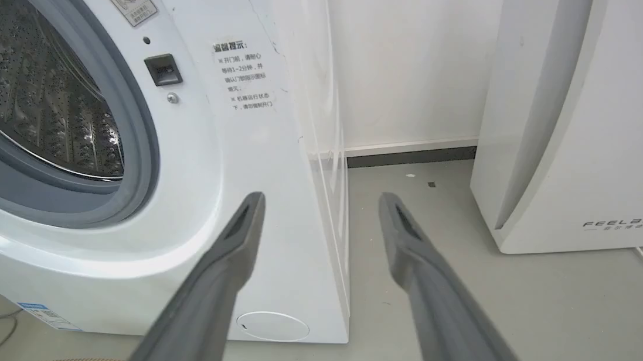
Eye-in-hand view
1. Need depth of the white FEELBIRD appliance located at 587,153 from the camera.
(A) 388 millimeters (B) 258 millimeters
A
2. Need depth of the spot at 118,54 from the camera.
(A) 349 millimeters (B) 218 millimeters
B
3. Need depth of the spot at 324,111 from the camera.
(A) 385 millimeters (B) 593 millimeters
A
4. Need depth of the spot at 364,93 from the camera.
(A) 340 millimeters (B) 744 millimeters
B
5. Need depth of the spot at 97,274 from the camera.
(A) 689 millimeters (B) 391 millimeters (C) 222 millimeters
B
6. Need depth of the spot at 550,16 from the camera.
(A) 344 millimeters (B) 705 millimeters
A
